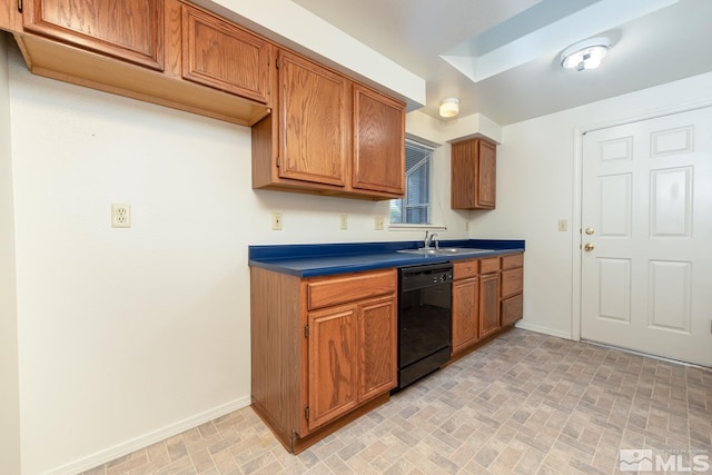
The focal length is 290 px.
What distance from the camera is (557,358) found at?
94.4 inches

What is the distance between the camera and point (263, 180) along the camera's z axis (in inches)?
65.2

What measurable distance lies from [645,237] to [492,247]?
1.27m

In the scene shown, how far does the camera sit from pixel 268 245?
1.83 metres

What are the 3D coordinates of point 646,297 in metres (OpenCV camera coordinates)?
(2.50, 0.52, 2.46)

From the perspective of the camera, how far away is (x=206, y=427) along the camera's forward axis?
1.56 m

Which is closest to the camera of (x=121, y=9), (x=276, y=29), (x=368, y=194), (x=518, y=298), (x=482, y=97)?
(x=121, y=9)

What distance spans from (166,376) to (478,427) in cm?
168

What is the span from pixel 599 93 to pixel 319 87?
8.22 ft

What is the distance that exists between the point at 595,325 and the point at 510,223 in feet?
4.11

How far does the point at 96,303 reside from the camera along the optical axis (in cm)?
131

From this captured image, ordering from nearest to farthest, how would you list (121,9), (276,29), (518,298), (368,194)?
(121,9)
(276,29)
(368,194)
(518,298)

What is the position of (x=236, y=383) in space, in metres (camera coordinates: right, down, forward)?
(-0.72, 0.88, 1.73)

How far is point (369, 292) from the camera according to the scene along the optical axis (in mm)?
1604

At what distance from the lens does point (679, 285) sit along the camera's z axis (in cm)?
232

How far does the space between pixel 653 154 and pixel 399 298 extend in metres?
2.57

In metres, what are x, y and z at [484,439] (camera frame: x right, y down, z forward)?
(0.65, 1.03, 1.45)

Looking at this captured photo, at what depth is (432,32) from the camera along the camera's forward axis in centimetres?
175

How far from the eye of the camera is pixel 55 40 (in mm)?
1011

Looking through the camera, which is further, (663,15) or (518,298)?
(518,298)

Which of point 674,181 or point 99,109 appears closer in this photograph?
point 99,109

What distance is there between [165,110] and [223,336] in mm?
1265

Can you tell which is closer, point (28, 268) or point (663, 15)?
point (28, 268)
